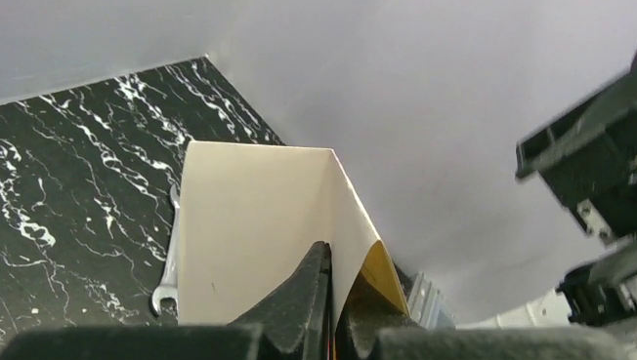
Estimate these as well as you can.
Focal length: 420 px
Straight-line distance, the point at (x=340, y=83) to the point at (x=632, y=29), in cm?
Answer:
Approximately 51.8 cm.
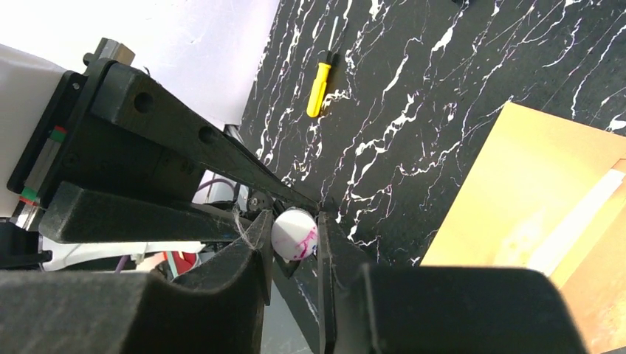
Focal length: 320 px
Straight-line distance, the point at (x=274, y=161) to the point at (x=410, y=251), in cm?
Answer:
Approximately 32.9 cm.
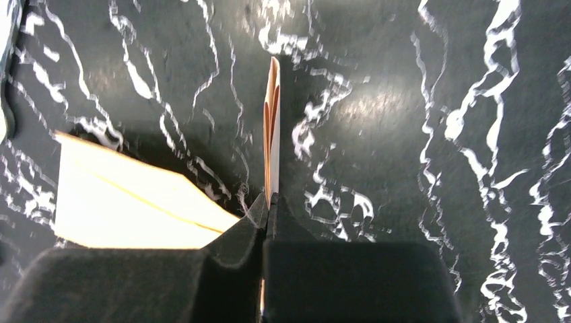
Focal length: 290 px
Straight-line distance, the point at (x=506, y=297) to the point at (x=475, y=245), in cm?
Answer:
Approximately 7.5 cm.
